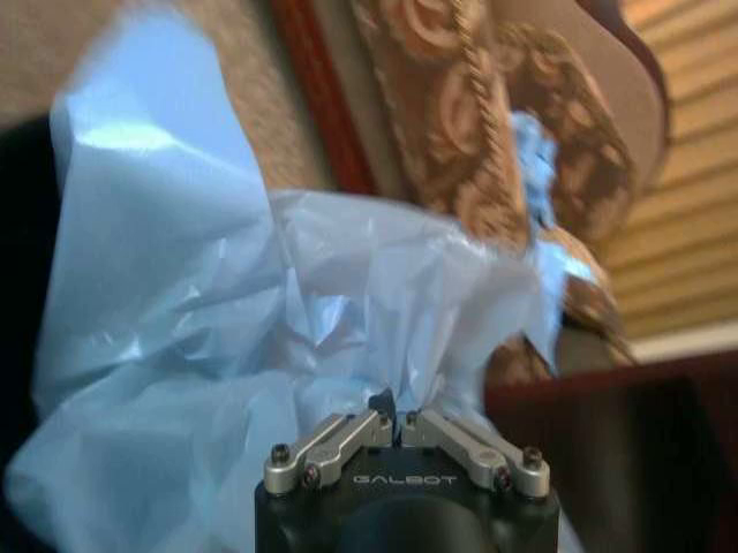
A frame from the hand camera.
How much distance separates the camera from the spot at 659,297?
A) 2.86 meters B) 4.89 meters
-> A
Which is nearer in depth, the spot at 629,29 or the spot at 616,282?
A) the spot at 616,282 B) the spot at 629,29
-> B
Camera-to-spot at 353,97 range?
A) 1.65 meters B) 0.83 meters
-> B
